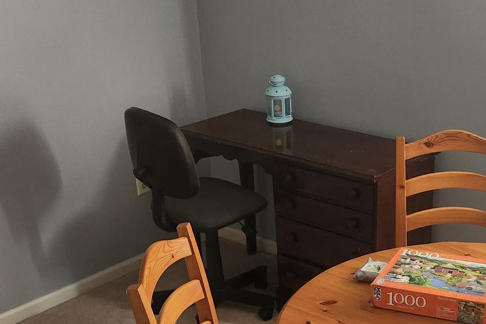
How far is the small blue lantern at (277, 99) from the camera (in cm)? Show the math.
Edge pixels: (277, 74), (280, 124)
Real size: about 23.6 cm
Apparent size = sqrt((280 - 277)^2 + (124 - 74)^2) = 50 px
Focal length: about 780 px
Distance = focal length * real size / apparent size = 780 * 23.6 / 50 = 368.2 cm
